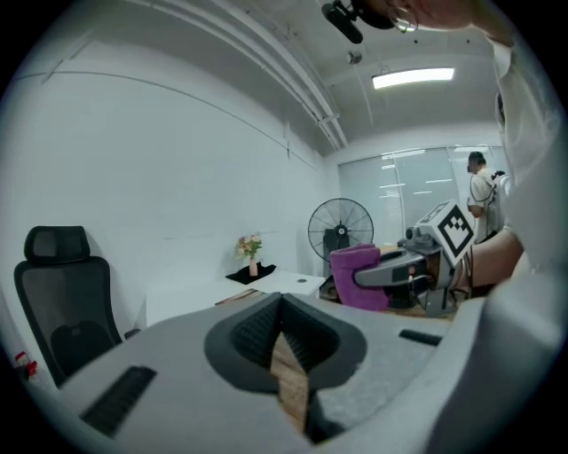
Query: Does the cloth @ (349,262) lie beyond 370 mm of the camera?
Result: no
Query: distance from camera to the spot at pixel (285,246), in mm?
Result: approx. 1518 mm
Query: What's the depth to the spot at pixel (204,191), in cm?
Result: approx. 83.3 cm
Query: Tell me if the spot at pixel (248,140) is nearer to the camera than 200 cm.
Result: yes
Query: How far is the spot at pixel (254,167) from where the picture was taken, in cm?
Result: approx. 120.8 cm
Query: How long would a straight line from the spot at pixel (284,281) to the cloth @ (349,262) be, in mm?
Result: approx. 751 mm
